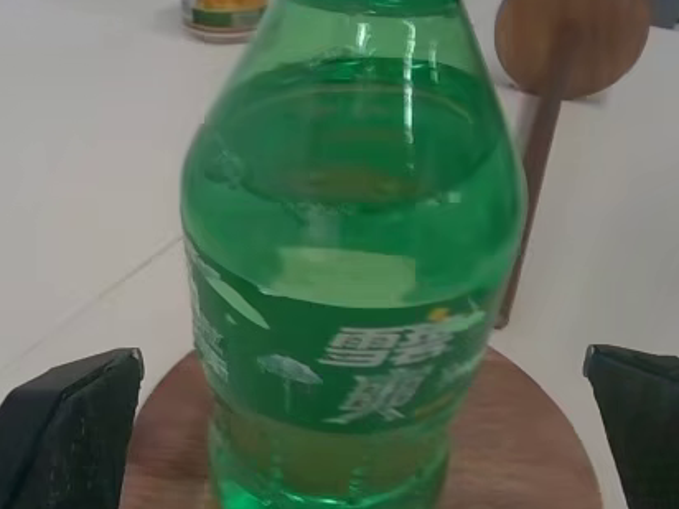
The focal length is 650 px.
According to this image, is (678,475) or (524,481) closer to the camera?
(678,475)

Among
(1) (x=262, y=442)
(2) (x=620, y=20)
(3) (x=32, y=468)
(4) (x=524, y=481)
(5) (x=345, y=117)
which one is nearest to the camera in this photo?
(3) (x=32, y=468)

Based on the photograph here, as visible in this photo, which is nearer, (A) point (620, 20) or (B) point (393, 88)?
(B) point (393, 88)

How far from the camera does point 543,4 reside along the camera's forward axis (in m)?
0.394

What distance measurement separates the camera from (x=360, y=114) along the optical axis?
0.321 ft

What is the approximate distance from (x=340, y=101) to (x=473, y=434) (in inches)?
5.31

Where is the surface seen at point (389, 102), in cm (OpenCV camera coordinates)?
(0.7, -2.2, 9.8)

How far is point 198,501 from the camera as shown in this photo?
6.82 inches

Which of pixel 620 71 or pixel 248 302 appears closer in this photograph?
pixel 248 302

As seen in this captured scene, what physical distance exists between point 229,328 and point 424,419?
44 millimetres

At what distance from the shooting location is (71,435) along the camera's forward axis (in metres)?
0.071

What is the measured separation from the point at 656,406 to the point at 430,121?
5.0cm

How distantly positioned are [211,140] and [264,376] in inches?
1.61

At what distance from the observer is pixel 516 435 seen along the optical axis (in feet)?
0.660

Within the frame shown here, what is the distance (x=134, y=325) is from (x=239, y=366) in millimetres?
139

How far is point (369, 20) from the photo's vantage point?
0.095m

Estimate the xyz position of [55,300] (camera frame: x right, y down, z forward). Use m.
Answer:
(-0.111, 0.018, 0.249)

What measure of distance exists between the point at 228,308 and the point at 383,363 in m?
0.027

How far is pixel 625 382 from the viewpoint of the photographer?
0.092 meters

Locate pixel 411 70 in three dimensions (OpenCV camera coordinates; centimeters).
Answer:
(1.0, -2.7, 9.8)

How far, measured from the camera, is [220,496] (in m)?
0.168

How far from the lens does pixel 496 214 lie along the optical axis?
109 millimetres

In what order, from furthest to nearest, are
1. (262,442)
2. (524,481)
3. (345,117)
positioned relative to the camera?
(524,481), (262,442), (345,117)
